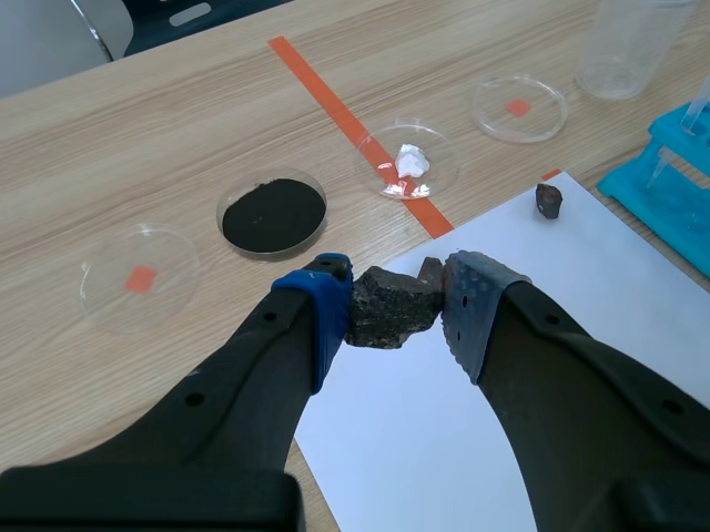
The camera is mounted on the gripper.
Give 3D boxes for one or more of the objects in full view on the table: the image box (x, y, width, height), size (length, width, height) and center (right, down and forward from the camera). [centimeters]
- clear petri dish: [355, 119, 104, 81]; [8.8, 8.6, 1.5]; [4.5, -9.9, 38.2] cm

